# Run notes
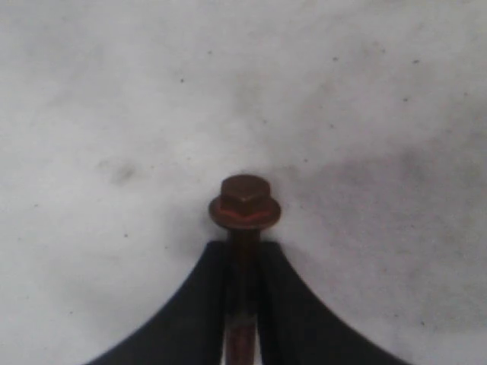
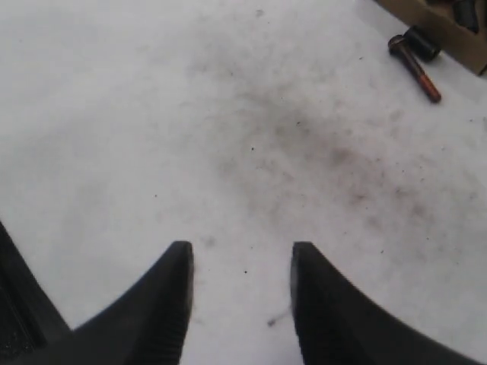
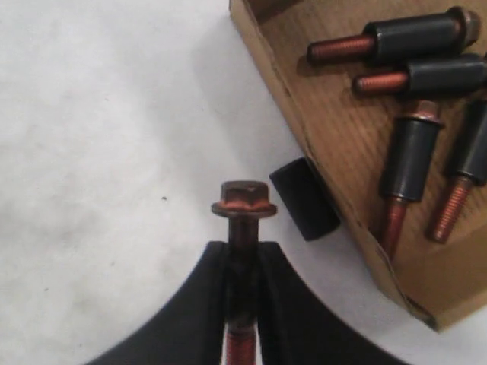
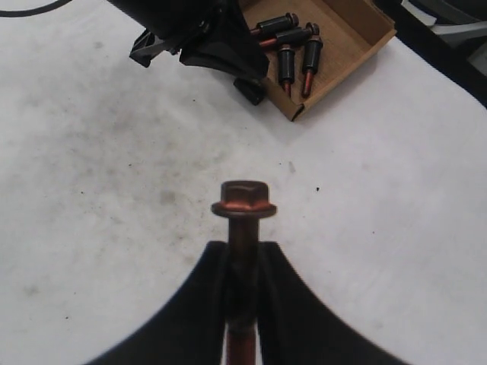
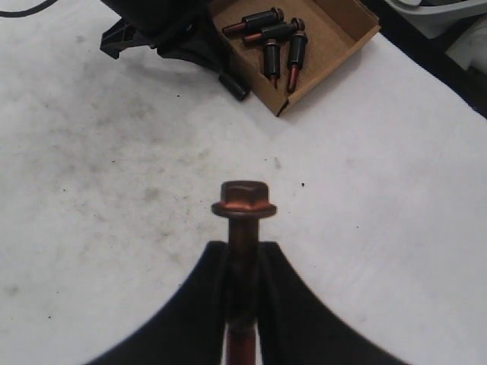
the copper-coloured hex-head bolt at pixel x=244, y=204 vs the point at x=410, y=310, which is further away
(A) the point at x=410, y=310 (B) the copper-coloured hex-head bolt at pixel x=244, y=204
A
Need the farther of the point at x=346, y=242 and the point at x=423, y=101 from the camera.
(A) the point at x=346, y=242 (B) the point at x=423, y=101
B
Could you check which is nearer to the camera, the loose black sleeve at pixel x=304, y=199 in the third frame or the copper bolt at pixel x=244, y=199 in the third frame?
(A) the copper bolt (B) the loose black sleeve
A
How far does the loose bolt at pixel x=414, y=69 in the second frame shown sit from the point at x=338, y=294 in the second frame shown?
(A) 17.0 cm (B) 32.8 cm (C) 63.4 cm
B
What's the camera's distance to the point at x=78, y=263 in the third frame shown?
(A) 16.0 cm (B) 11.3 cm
A
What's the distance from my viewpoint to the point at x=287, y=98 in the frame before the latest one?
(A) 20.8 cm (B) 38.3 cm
B
